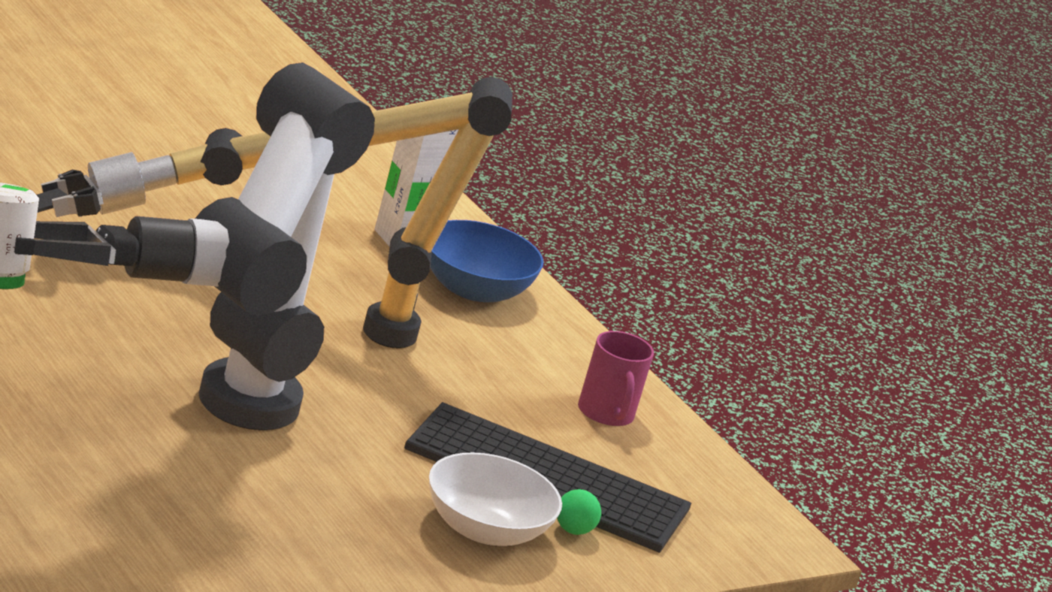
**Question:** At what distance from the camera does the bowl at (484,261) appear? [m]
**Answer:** 4.46 meters

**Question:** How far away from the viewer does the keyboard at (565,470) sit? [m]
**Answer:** 3.99 meters

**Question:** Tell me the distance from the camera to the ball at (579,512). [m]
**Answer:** 3.86 meters

